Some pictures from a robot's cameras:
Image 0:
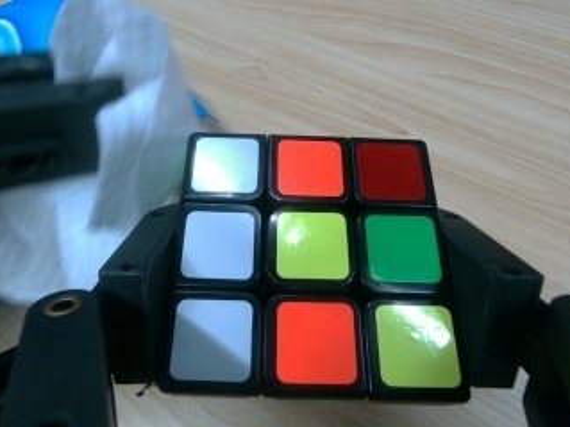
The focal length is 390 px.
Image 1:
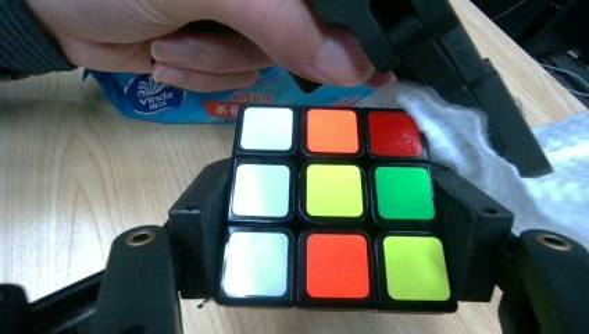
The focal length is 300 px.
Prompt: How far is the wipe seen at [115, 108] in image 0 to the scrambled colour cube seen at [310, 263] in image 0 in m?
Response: approximately 0.060 m

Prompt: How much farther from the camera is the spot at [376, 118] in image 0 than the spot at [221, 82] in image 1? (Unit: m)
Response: 0.091 m

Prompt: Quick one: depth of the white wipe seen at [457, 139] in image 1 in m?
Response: approximately 0.096 m

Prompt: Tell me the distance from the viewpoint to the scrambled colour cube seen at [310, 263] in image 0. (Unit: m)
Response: approximately 0.070 m

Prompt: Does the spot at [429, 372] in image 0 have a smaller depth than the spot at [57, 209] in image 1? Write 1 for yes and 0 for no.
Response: 1

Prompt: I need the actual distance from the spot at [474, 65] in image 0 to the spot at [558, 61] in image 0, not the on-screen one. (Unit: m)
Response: approximately 0.045 m

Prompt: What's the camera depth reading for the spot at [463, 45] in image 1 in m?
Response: approximately 0.078 m

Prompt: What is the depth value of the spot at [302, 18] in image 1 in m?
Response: approximately 0.080 m

